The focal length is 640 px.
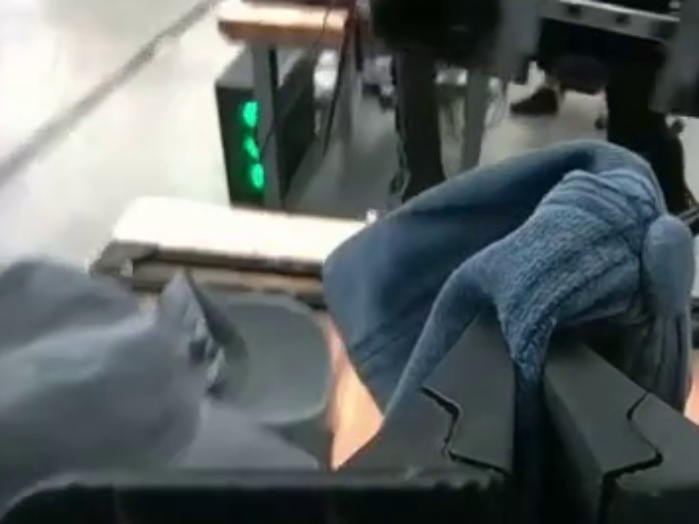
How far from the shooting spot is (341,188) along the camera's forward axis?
2.428 metres

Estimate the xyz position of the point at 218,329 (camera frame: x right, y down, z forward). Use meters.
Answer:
(-0.135, 0.071, 0.714)

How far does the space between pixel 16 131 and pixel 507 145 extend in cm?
206.6

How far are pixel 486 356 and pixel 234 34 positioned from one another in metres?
1.855

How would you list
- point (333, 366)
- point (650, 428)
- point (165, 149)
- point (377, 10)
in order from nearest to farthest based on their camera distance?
point (650, 428) < point (377, 10) < point (333, 366) < point (165, 149)

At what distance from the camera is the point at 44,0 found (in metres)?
4.112

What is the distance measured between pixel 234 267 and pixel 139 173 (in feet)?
6.228

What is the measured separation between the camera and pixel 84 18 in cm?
390.8

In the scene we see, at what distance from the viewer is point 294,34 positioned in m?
1.761

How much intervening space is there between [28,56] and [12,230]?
1588mm

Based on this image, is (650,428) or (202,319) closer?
(650,428)

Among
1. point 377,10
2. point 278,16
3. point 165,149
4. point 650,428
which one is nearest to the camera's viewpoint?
point 650,428

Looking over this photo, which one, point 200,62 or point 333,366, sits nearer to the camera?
point 333,366

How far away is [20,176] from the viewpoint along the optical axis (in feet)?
8.332

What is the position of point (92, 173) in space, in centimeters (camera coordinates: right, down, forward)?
(-95.1, -33.8, 257.6)

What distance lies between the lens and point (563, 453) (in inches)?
2.80

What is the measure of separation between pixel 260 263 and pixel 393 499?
80.3 centimetres

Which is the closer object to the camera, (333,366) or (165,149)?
(333,366)

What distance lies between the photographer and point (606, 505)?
0.058 meters

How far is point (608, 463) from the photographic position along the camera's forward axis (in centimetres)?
5.8

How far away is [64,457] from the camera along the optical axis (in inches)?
11.20

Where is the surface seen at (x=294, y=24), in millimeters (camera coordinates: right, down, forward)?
(-144, -641, 1750)

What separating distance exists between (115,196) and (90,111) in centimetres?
74.7
